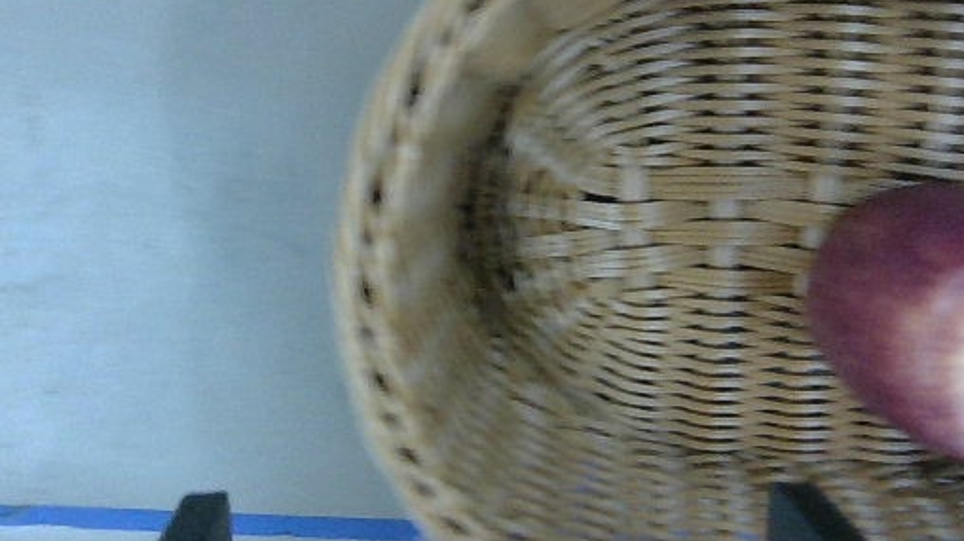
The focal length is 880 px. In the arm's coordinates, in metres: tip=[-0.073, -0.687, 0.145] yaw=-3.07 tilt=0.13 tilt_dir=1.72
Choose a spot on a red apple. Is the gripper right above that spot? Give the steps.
Red apple: pixel (921, 279)
Where the gripper would land: (461, 270)
Error right in the image ≈ 0.126 m
Error up in the image ≈ 0.009 m
Image right, in the arm's axes = (cos(yaw), sin(yaw)) = (cos(-3.07), sin(-3.07)) = (-0.997, -0.072)
Image up, in the arm's axes = (-sin(yaw), cos(yaw)) = (0.072, -0.997)
Move = error right × image right + error up × image up = 0.126 × (-0.997, -0.072) + 0.009 × (0.072, -0.997) = (-0.125, -0.018) m
New position = tip + move = (-0.073, -0.687) + (-0.125, -0.018) = (-0.198, -0.705) m
Length of the move = √((-0.125)² + (-0.018)²) = 0.126 m
Lined up (within 0.02 m)? 0.126 ≥ 0.02, so no
